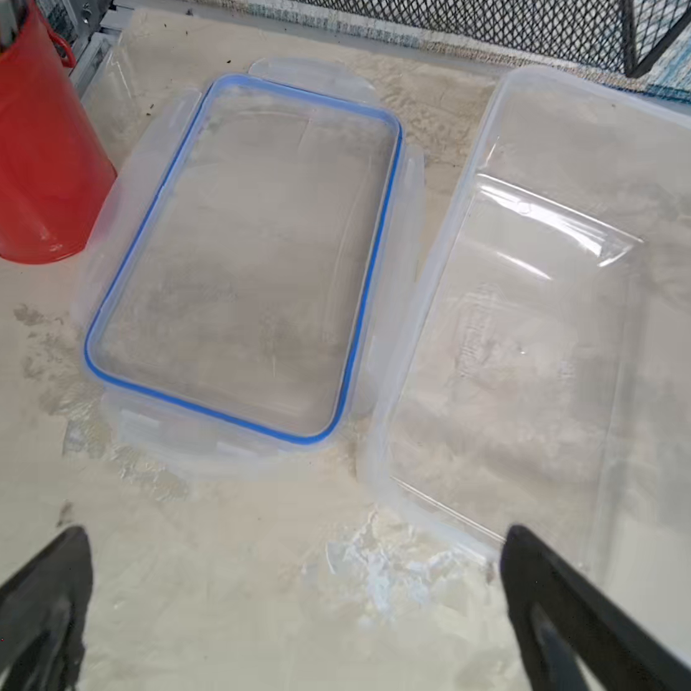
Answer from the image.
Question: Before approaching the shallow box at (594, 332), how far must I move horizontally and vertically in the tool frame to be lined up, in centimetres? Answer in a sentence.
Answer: Aligning the claw with the shallow box at (594, 332) in gripper coordinates takes 18.2cm to the right and 4.1cm down.

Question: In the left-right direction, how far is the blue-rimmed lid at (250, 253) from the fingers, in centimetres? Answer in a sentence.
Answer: The lateral shift required before the jaws line up with the blue-rimmed lid at (250, 253) is 3.2cm to the left.

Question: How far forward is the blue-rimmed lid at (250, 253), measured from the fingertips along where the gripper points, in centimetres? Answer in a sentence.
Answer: For the fingertips to be even with the blue-rimmed lid at (250, 253), the arm must advance 19.3cm.

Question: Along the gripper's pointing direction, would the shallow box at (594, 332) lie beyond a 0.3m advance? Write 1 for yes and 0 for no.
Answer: 0

